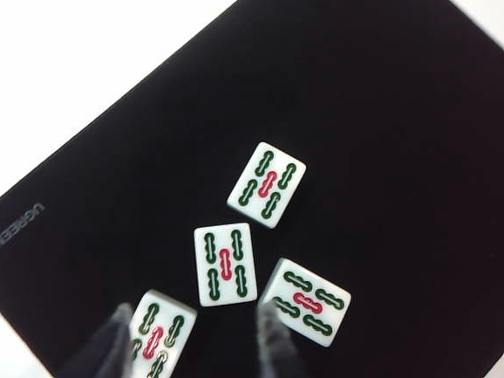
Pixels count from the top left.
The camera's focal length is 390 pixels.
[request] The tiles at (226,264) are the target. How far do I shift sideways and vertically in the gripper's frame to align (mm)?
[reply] Right by 5 mm / down by 82 mm.
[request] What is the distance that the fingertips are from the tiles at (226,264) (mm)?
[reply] 139 mm.
